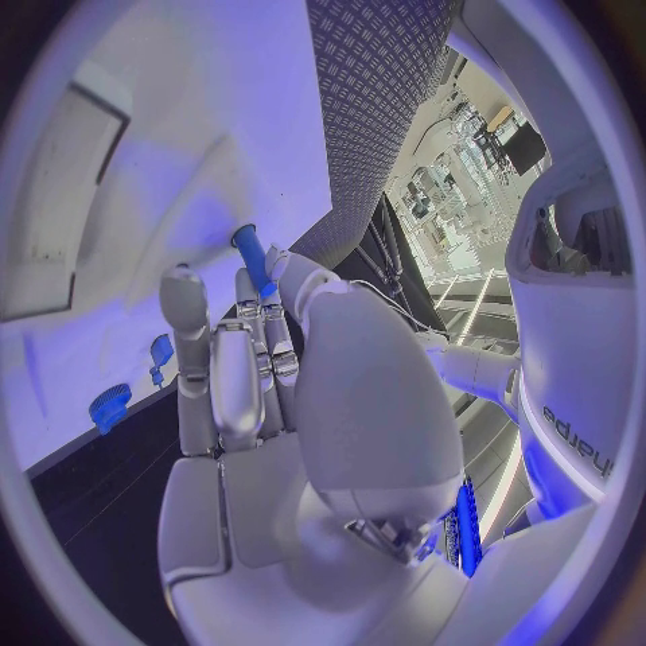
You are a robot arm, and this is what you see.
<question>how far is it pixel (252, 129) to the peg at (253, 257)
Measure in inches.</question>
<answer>approx. 2.5in</answer>
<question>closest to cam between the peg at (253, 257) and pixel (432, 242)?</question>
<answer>the peg at (253, 257)</answer>
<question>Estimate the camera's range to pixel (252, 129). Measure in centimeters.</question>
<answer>approx. 6.5cm</answer>
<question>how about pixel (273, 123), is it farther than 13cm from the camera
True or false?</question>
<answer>false</answer>
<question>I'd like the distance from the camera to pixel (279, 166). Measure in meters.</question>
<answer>approx. 0.098m</answer>
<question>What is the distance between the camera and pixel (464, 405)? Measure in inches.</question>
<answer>approx. 108.6in</answer>
